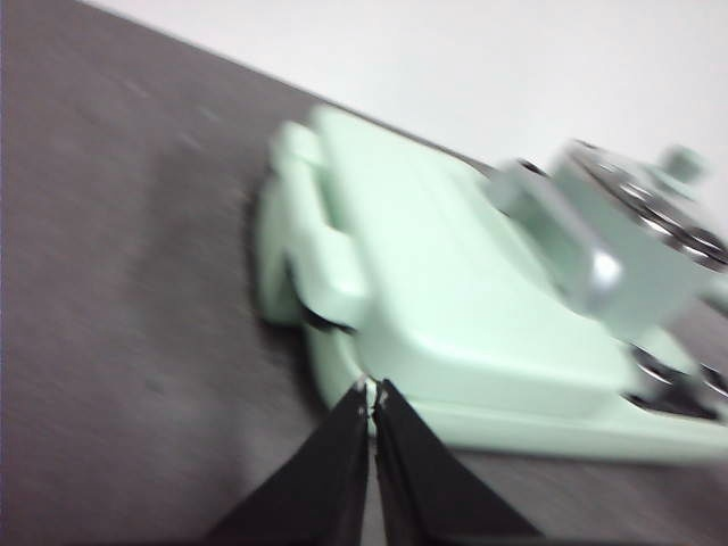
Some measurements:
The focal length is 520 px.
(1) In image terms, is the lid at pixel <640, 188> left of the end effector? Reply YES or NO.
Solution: NO
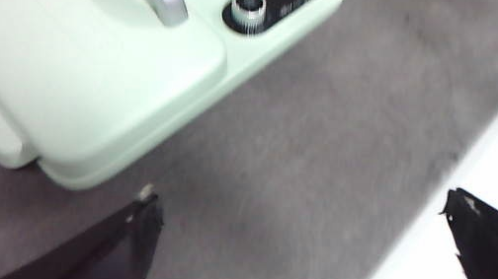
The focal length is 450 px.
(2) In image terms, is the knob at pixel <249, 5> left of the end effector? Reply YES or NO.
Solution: YES
